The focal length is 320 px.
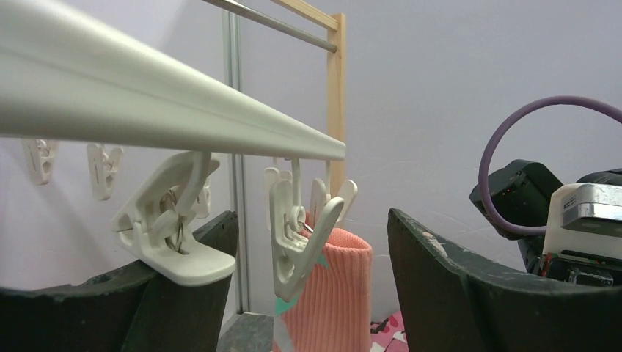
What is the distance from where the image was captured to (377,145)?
0.681 metres

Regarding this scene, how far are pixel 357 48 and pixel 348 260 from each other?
583mm

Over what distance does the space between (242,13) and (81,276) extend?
397mm

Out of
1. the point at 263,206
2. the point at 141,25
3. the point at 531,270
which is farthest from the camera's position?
the point at 263,206

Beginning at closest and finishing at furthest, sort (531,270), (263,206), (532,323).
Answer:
(532,323)
(531,270)
(263,206)

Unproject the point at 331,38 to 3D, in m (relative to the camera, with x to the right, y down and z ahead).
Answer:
(0.023, -0.198, 0.452)

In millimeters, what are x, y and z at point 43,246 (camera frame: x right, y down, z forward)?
(-327, 84, 376)

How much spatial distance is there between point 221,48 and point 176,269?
2.344 ft

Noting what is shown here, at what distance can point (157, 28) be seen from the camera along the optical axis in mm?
534

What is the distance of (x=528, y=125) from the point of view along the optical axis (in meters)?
0.600

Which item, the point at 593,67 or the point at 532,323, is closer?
the point at 532,323

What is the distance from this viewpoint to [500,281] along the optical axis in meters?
0.068

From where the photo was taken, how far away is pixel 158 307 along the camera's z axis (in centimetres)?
7.3

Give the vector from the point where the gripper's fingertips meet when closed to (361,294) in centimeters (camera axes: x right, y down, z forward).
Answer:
(2.9, 4.9, 3.4)

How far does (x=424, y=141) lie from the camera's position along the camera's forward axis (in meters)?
0.655

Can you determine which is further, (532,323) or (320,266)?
(320,266)

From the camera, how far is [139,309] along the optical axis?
0.065 meters

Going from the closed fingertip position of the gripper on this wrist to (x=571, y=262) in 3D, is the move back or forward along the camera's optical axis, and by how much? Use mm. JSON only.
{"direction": "forward", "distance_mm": 70}

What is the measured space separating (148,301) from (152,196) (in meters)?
0.029

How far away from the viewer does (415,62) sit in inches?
25.13

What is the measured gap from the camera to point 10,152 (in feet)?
1.119

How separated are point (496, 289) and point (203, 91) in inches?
2.77

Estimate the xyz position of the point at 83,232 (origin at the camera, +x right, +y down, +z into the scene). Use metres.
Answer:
(-0.313, 0.074, 0.422)

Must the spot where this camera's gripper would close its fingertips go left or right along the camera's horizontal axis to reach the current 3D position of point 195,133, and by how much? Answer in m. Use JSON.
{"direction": "left", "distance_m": 0.023}

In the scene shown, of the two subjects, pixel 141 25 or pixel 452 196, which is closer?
pixel 141 25

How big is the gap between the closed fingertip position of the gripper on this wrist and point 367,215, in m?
0.574
